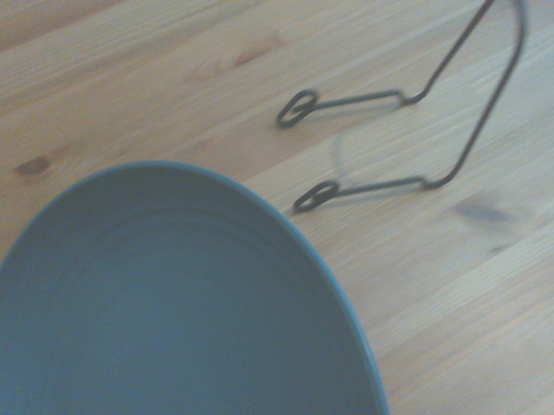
- Report the depth value at the surface at (429, 48). Reply in plain English.
- It's 18.8 in away.
- Give me the depth of the surface at (346, 130). Reply in plain English.
- That's 17.5 in.
- How far does the surface at (77, 143) lie from the point of view of this shot? Reply in plain English.
- I'd say 17.1 in.
- What's the length of the vector from the surface at (450, 143) to the surface at (268, 76)? Reply in plain English.
- It's about 6.6 in.
